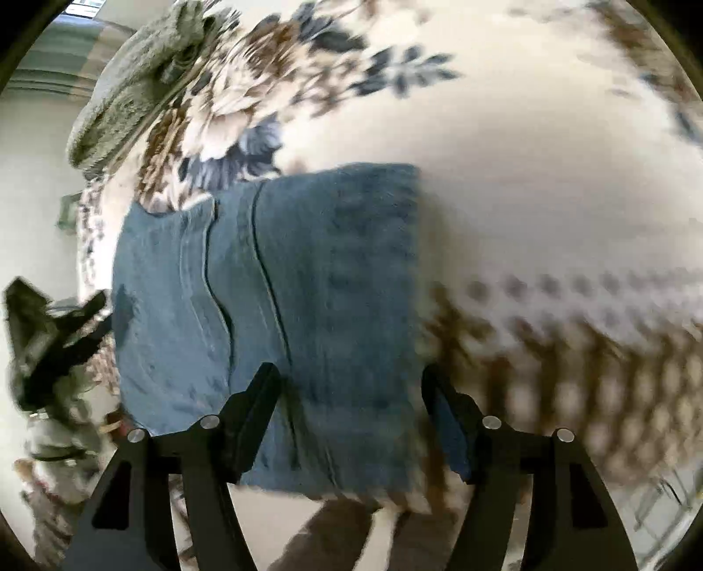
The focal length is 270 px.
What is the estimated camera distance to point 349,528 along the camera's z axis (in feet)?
1.672
